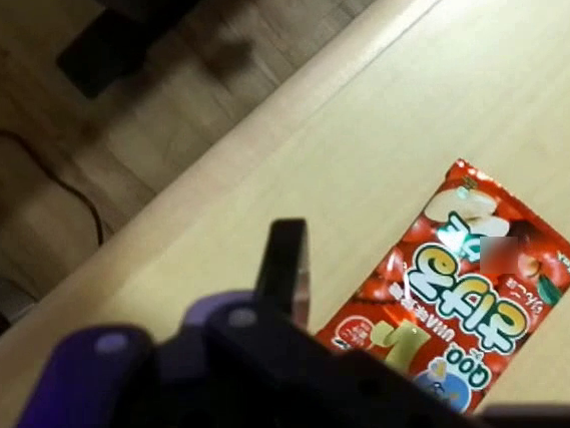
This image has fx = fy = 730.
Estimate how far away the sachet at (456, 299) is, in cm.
41.8
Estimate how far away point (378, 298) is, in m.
0.41
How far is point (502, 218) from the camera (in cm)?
41.6
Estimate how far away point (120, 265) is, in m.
0.41
